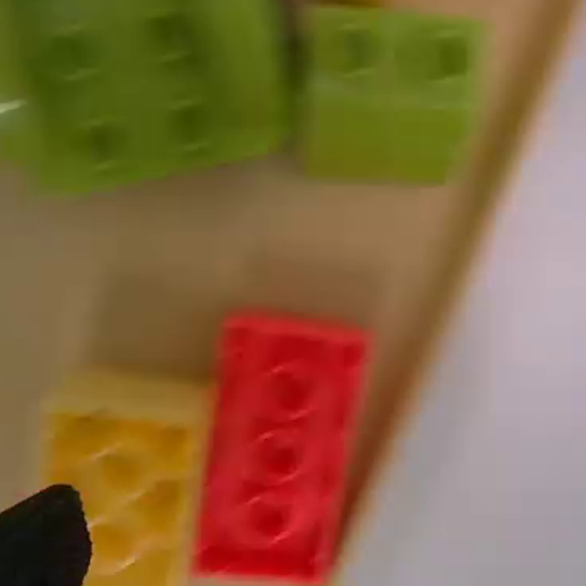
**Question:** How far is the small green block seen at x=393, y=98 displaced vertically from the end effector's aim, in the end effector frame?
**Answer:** 5.4cm up

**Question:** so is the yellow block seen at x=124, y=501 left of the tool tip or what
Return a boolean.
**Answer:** True

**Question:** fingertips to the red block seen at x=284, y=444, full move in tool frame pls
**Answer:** 2.4cm left, then 2.6cm down, then 4.8cm forward

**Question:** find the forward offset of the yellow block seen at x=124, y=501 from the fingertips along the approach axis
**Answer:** Roughly 3.0cm

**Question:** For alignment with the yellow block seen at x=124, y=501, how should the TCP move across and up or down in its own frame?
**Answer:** 5.7cm left, then 2.7cm down

